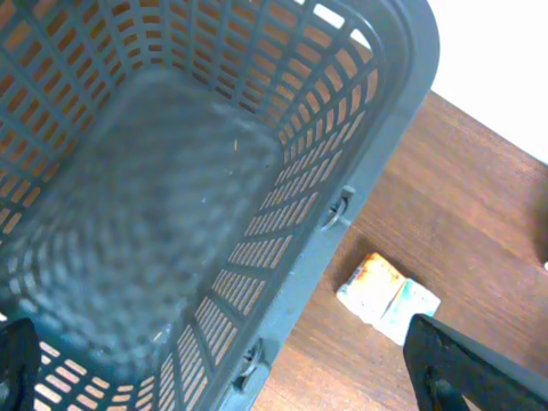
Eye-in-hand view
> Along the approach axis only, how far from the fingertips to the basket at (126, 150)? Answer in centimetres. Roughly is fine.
39
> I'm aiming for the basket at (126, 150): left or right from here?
left
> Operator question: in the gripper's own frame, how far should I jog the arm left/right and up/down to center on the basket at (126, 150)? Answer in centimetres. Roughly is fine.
left: 13; down: 7
